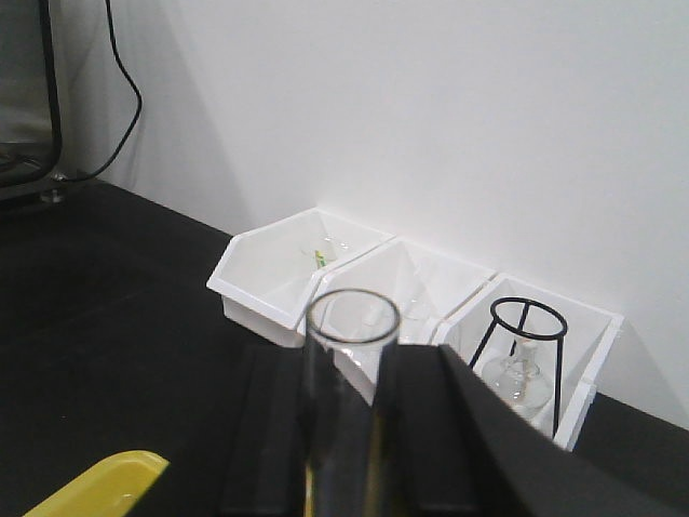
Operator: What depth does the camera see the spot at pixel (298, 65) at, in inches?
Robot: 32 inches.
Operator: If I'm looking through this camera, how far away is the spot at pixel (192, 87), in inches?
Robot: 37 inches.
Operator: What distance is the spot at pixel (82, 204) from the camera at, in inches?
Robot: 42 inches.
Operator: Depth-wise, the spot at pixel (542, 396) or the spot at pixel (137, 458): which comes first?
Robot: The spot at pixel (137, 458).
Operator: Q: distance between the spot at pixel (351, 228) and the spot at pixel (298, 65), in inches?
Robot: 10 inches.
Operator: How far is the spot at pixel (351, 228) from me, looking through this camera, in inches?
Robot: 32 inches.
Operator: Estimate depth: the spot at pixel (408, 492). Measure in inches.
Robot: 3 inches.
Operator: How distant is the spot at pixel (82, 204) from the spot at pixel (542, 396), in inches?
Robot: 36 inches.
